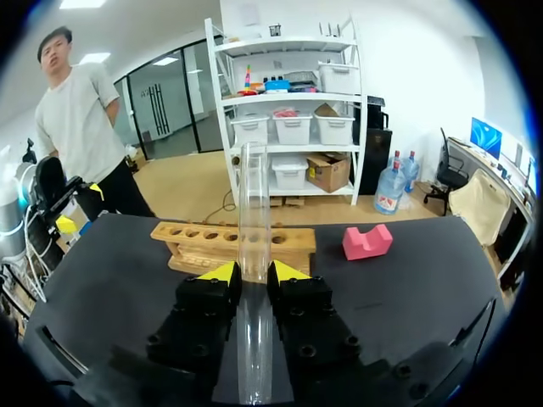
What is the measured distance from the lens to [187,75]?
2551 millimetres

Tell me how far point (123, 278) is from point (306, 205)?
156.1cm

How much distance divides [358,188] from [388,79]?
1243 mm

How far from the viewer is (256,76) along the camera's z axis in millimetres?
1461

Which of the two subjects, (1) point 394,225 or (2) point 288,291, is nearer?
(2) point 288,291

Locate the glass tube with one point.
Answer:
(253, 195)

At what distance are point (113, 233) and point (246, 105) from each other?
165.3 cm

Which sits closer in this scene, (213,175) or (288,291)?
(288,291)

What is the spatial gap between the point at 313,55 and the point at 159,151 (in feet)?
11.74

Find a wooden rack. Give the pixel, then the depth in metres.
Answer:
(192, 240), 0.225 metres

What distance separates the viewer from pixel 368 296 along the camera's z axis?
20.0 cm

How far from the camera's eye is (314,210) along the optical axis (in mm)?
1566

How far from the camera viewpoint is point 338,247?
29.3 cm

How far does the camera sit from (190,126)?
3.16 m

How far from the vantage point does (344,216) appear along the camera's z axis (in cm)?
143.9

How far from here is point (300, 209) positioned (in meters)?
1.60

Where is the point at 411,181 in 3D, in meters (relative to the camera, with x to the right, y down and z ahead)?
(1.725, -0.180, 1.490)

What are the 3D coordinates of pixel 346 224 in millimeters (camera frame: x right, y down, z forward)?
(178, 55, 337)

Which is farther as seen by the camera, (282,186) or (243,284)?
(282,186)
